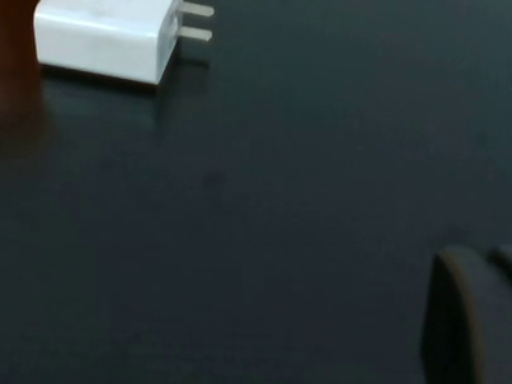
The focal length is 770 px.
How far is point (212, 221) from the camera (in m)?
0.274
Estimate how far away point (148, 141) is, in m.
0.303
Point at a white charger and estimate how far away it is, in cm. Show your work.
Position in the image: (109, 22)
Opposite edges: (36, 10), (209, 38)
Span in pixels = √((209 - 36)² + (38 - 10)²) = 175 px
Real span ≈ 7.9 cm
Depth = focal length · real span / span in pixels = 770 · 7.9 / 175 = 34.8 cm
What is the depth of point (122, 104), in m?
0.319
